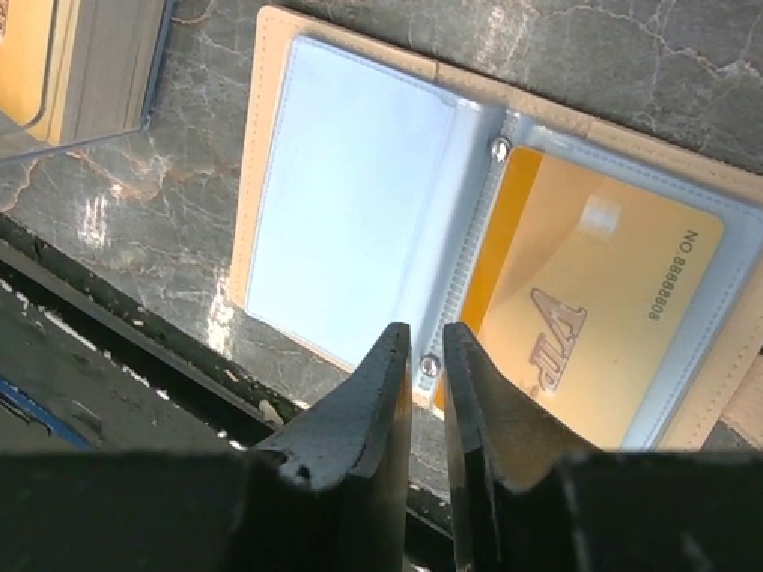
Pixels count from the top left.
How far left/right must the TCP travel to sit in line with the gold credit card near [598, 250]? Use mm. 43 millimetres to the right.
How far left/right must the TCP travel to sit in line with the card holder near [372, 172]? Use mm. 16 millimetres to the left.
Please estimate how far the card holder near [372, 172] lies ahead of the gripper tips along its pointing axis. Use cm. Approx. 5.5 centimetres.
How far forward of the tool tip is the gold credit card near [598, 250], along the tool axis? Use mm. Approx. 24 millimetres.
